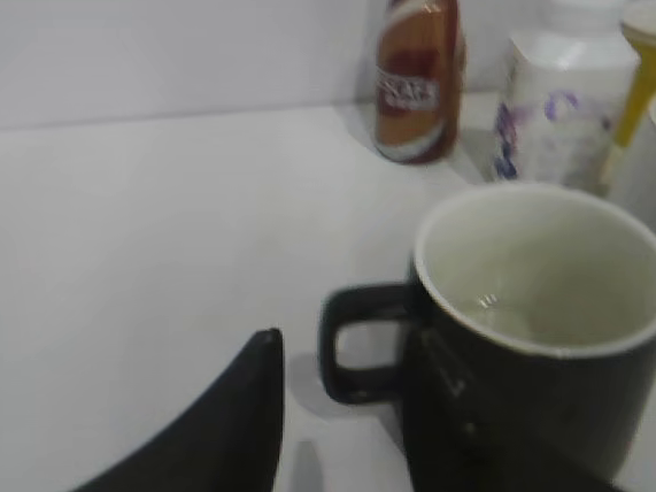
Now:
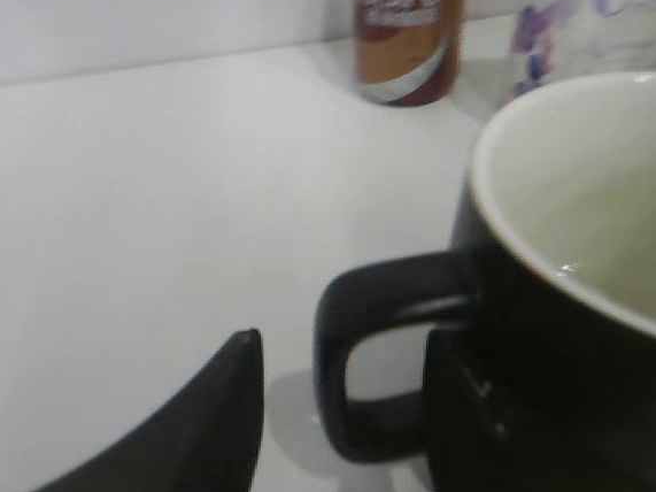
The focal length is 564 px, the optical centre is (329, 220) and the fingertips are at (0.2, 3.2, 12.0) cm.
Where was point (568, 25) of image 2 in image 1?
[527, 125]
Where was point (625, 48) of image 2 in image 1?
[572, 142]
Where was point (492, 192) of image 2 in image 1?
[423, 259]
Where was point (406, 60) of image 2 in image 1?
[413, 133]
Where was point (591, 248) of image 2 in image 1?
[508, 287]
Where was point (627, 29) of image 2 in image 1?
[572, 130]
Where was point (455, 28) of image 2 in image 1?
[453, 108]
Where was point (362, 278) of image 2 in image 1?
[348, 296]
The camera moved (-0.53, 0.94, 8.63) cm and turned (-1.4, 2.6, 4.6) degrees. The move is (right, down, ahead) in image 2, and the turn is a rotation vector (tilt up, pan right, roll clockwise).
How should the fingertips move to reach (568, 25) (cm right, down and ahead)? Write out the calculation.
Match in image 1: (527, 125)
Lens distortion: small
Corrected for the turn = (527, 125) rotated by (1.4, -2.6, -4.6) degrees = (491, 98)
Shift in x = 491 - 568 = -77 px
Pixels from centre = 491 - 329 = 162 px
Depth = (focal length * move right - pixels from centre * move ahead) / shift = (564 * (-0.53) - 162 * 8.63) / (-77) = (-298.92 - 1398.06) / (-77) = -1696.98 / (-77) = 22.0 cm
Right of the camera ~ 9.2 cm
Down from the camera ~ -7.5 cm
Offset = (right, down, depth) - fingertips = (9.2, -7.5, 22.0) - (0.2, 3.2, 12.0) = (9.0, -10.7, 10.0) cm
Would the fingertips close on that exact spot? no
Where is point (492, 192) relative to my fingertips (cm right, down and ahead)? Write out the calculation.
Match in image 1: (423, 259)
Lens distortion: small
Corrected for the turn = (423, 259) rotated by (1.4, -2.6, -4.6) degrees = (399, 238)
Shift in x = 399 - 492 = -93 px
Pixels from centre = 399 - 329 = 70 px
Depth = (focal length * move right - pixels from centre * move ahead) / shift = (564 * (-0.53) - 70 * 8.63) / (-93) = (-298.92 - 604.1) / (-93) = -903.02 / (-93) = 9.7 cm
Right of the camera = (x - centre x) * depth / focal length = (492 - 329) * 9.7 / 564 = 2.8 cm
Down from the camera = (y - centre y) * depth / focal length = (192 - 220) * 9.7 / 564 = -0.5 cm
Offset = (right, down, depth) - fingertips = (2.8, -0.5, 9.7) - (0.2, 3.2, 12.0) = (2.6, -3.7, -2.3) cm
Would the fingertips close on that exact spot? no
